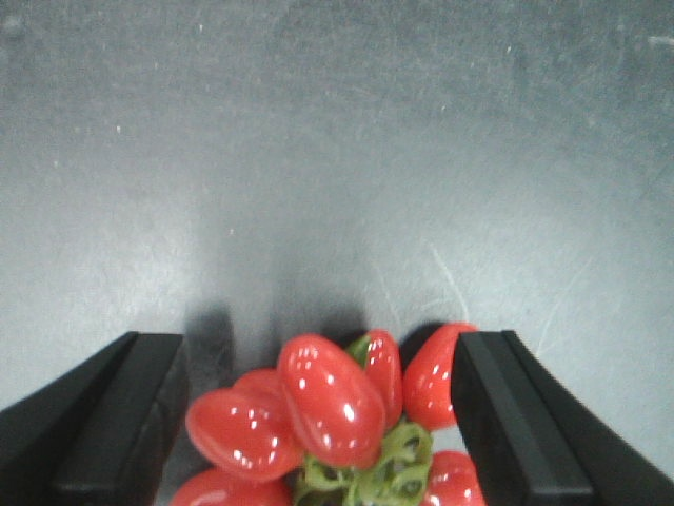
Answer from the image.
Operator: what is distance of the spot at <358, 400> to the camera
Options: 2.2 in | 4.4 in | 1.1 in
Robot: 4.4 in
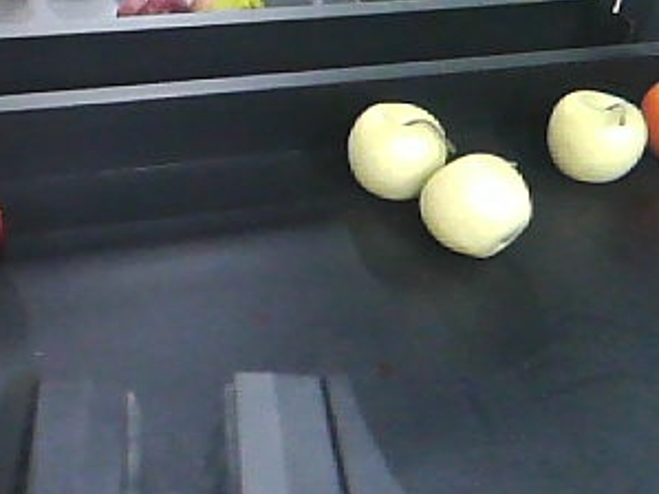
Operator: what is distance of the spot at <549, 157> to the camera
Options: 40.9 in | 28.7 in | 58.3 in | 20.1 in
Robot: 40.9 in
